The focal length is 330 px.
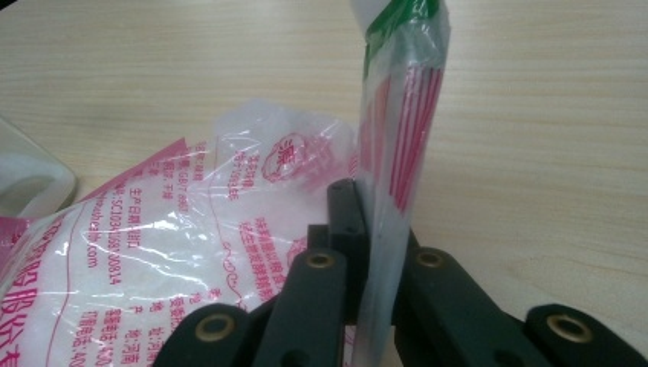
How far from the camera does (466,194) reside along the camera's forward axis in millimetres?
143

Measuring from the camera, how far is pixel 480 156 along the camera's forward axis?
154 millimetres

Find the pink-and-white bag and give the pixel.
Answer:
(145,268)

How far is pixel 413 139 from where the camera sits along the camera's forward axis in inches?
2.54

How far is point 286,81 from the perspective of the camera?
222mm

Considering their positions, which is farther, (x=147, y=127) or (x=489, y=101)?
(x=147, y=127)

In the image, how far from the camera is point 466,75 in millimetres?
191

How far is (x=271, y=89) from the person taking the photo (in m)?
0.22

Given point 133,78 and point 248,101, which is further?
point 133,78

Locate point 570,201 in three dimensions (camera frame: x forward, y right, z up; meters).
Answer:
(0.132, 0.099, -0.007)

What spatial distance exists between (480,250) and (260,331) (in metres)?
0.10

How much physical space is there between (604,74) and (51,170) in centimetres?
30.2

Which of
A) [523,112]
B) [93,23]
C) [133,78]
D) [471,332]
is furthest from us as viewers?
[93,23]

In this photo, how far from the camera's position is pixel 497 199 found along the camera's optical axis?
0.457ft

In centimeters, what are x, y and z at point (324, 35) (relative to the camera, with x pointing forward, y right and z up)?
(24.9, 0.1, 11.1)

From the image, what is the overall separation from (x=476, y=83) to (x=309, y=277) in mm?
165

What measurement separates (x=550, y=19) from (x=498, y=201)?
148mm

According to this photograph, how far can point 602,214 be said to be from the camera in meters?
0.13
